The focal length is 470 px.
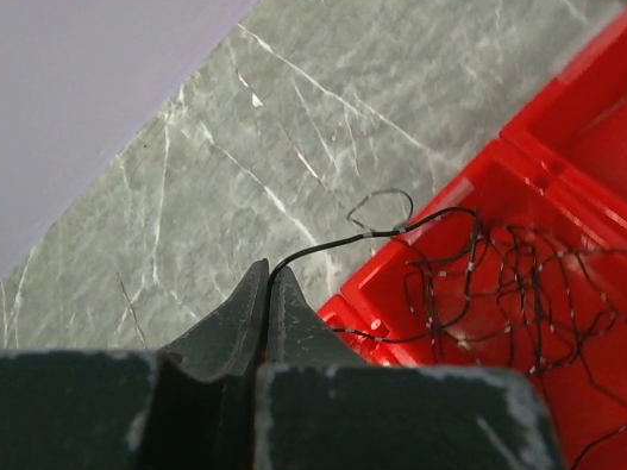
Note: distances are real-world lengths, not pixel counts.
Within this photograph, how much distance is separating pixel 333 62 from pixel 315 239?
15.4 cm

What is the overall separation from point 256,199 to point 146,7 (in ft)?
0.657

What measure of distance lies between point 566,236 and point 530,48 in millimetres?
149

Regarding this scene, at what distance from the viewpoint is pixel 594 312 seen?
278 mm

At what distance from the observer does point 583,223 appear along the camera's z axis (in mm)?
222

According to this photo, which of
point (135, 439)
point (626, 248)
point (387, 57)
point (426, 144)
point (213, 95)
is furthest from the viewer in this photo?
point (213, 95)

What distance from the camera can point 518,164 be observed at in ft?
0.786

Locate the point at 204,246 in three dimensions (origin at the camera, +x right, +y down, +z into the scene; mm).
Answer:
(-100, 10, 420)

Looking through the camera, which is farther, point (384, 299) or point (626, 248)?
point (384, 299)

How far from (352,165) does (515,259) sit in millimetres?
138

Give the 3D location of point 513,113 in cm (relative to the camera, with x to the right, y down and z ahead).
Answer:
(13.7, -8.4, 32.2)

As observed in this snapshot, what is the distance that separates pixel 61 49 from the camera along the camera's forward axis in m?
0.392

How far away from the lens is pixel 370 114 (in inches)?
14.60

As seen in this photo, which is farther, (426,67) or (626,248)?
(426,67)

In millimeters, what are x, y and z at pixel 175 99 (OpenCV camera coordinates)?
(-144, -142, 474)

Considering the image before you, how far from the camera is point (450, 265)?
31.8cm

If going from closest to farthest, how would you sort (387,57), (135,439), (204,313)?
(135,439) → (387,57) → (204,313)

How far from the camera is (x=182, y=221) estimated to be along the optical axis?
43.8 centimetres

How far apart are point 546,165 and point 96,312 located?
16.68 inches

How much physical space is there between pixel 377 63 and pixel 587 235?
0.725 ft

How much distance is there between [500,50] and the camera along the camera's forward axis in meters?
0.334

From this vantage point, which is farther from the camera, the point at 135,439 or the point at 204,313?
the point at 204,313

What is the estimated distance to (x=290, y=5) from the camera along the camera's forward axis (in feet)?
1.406
